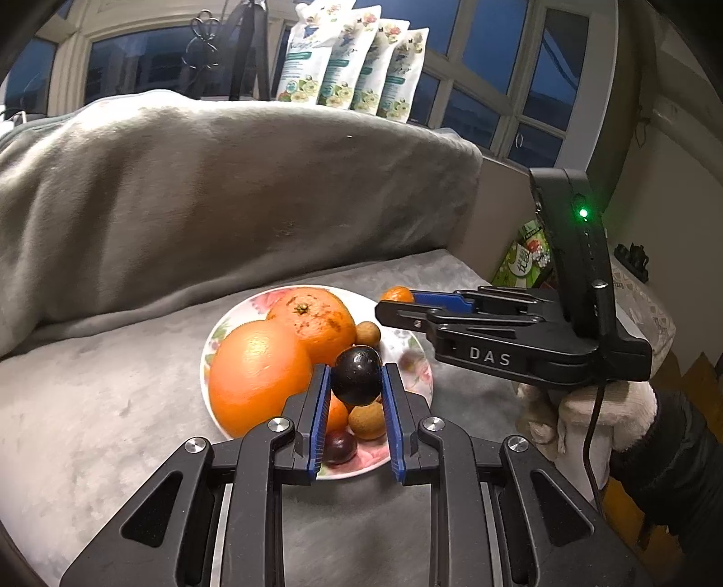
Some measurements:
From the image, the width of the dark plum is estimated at 2.2 centimeters.
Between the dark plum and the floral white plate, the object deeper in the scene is the floral white plate.
